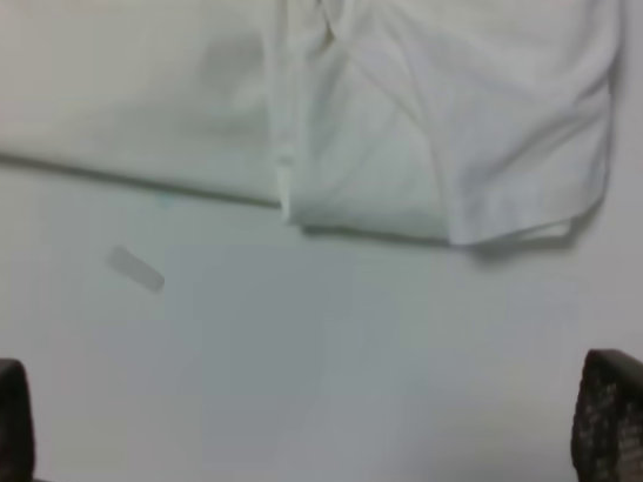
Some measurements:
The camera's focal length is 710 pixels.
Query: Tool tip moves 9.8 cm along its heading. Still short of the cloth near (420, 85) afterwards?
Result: yes
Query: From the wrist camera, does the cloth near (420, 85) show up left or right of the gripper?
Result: right
